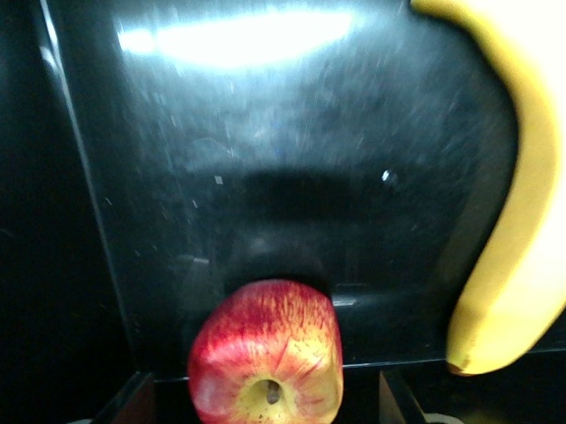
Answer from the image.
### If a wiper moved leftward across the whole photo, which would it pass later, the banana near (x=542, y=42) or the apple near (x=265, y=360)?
the apple

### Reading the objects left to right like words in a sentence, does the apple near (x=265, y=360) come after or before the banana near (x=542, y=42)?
before

